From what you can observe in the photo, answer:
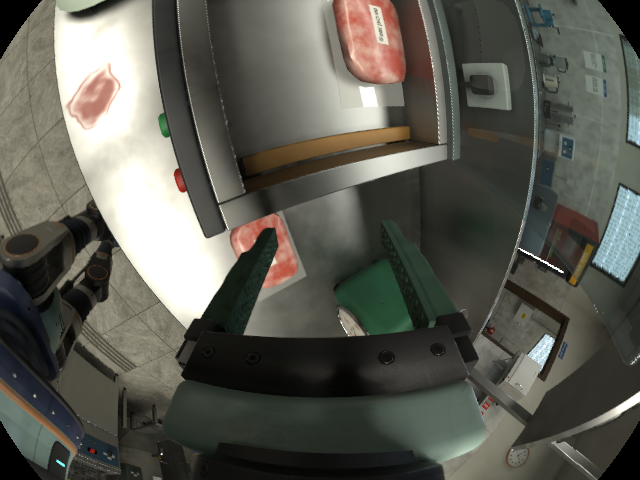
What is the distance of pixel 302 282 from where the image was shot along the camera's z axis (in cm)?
47.2

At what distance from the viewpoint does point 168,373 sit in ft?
4.29

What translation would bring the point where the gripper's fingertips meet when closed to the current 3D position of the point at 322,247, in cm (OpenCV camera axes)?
(-0.1, 2.0, 29.3)

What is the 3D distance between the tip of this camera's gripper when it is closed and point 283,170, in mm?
98

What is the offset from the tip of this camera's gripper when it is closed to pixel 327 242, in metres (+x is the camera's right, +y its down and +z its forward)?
(0.009, 0.010, 0.294)

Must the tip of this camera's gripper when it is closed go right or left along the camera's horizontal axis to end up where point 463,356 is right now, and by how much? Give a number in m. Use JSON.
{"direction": "right", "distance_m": 0.041}

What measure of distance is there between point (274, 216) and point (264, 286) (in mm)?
136

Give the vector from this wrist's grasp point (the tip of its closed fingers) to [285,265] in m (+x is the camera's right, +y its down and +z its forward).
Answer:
(-0.069, 0.051, 0.230)

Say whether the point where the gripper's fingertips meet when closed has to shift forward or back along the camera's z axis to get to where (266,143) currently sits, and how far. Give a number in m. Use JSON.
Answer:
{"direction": "forward", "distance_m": 0.047}

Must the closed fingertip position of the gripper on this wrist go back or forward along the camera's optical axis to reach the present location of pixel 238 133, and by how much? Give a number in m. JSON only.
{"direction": "forward", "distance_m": 0.028}

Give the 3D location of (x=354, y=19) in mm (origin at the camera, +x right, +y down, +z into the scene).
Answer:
(40, -254, 162)

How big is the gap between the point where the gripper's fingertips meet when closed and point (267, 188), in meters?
0.06

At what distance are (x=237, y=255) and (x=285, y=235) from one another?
89mm

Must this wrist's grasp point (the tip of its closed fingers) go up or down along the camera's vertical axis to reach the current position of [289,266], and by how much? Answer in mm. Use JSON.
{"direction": "down", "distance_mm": 54}

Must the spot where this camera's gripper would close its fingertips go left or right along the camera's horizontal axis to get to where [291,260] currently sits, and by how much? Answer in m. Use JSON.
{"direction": "left", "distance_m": 0.059}

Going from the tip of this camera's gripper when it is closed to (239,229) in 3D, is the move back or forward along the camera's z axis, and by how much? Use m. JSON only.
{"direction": "forward", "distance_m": 0.166}

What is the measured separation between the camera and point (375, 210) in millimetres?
494

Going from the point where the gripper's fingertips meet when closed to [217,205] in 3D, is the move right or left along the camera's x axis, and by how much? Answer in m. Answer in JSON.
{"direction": "left", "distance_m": 0.088}

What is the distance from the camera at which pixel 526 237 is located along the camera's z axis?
1.439 ft

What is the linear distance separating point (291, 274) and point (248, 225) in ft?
0.43
